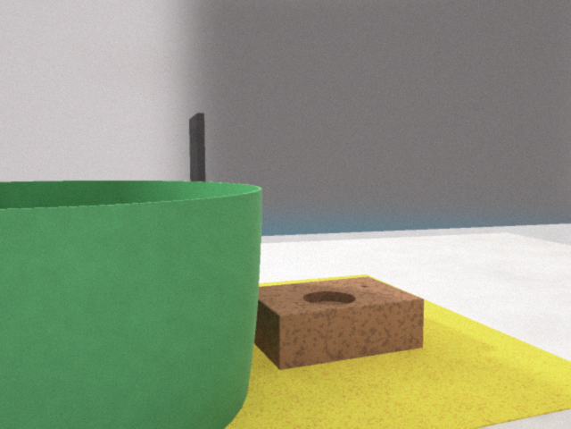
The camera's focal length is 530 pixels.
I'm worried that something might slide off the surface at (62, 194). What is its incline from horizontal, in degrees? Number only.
89
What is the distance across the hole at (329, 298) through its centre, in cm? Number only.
3
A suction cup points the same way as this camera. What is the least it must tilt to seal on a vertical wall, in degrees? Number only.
6
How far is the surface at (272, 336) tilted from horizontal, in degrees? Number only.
90
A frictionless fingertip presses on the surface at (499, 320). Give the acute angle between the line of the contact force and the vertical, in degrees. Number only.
0
